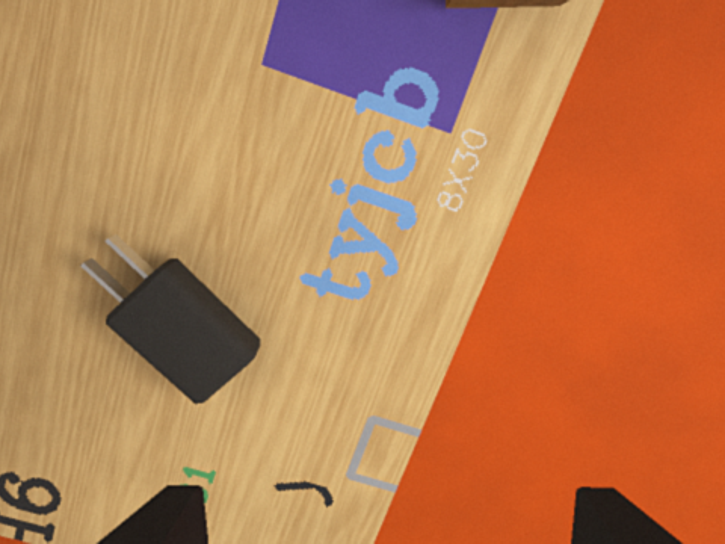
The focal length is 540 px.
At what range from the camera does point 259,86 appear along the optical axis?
178 mm

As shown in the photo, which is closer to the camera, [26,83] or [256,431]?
[26,83]

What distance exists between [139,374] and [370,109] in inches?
5.17

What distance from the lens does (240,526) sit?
22.8 centimetres

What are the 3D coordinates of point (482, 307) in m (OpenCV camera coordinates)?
(0.045, 0.013, 0.199)

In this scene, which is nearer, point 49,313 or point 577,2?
point 577,2

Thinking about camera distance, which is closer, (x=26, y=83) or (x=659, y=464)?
(x=26, y=83)

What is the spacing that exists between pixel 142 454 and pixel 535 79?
20.4 cm

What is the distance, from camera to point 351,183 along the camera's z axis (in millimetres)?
186

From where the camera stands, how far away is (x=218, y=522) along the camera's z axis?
0.23m

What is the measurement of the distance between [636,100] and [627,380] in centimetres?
10.4

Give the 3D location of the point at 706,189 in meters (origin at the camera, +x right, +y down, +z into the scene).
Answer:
(0.121, -0.029, 0.186)

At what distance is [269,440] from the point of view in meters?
0.22

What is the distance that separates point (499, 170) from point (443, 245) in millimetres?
32

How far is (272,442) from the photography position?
0.708ft

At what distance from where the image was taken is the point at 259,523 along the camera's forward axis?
8.95 inches

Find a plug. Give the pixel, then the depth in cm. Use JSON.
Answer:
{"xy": [177, 324], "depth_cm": 18.3}

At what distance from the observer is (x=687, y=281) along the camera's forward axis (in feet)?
0.64
